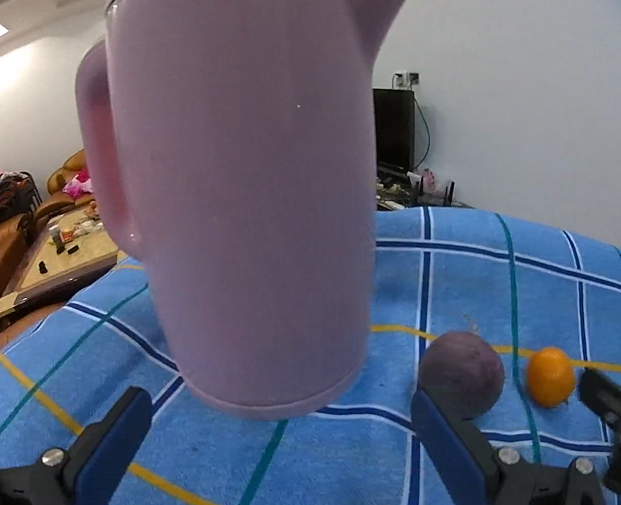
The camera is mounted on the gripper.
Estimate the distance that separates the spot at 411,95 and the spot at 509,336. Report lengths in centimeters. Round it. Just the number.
152
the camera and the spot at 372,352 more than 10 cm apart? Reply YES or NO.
YES
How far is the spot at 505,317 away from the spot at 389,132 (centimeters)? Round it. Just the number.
158
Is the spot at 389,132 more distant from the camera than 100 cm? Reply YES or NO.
YES
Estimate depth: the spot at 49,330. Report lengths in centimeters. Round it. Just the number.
18
